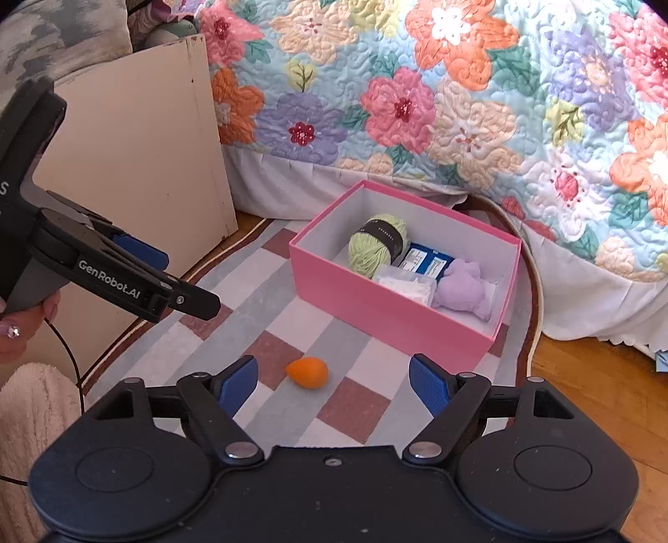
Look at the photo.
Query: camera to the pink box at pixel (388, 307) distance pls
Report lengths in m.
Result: 0.364
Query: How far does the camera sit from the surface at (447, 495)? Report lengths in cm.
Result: 4.4
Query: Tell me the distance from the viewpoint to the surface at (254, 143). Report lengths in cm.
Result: 52.0
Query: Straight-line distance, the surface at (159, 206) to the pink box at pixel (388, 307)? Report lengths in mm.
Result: 365
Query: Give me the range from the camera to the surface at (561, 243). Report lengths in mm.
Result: 355
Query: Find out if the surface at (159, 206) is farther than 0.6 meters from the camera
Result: No
